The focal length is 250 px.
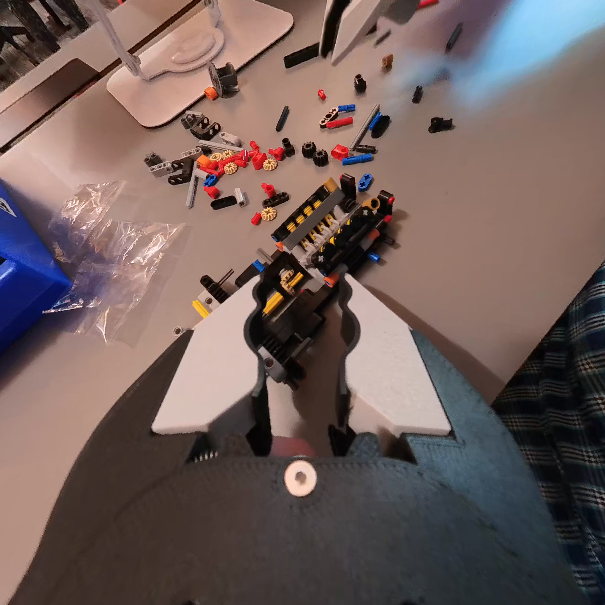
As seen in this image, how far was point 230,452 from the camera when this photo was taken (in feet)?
0.185

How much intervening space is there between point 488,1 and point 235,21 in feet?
0.953

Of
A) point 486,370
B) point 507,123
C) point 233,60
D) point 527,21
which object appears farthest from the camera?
point 233,60

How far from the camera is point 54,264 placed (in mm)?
232

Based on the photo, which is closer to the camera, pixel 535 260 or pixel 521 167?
pixel 535 260

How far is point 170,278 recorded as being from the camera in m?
0.210

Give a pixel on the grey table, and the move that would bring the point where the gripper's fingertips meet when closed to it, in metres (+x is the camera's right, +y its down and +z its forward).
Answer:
[458, 229], offset (0.107, -0.035, 0.022)

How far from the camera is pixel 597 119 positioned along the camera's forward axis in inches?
7.15

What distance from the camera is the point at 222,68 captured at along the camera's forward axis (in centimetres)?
27.6

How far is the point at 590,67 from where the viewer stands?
7.81 inches

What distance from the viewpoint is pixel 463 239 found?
0.560 feet

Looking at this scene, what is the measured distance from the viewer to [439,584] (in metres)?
0.038

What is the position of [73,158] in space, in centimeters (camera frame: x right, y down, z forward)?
(-27.2, -17.1, 30.2)

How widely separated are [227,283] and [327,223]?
0.088 m

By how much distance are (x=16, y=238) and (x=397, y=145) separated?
32.7 cm

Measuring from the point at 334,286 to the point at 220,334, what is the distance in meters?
0.094

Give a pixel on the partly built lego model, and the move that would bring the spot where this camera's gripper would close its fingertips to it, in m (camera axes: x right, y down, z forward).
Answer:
(327,229), offset (0.016, -0.032, 0.012)

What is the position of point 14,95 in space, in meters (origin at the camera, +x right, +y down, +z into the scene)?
(-0.450, -0.324, 0.397)

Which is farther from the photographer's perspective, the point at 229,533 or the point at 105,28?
the point at 105,28
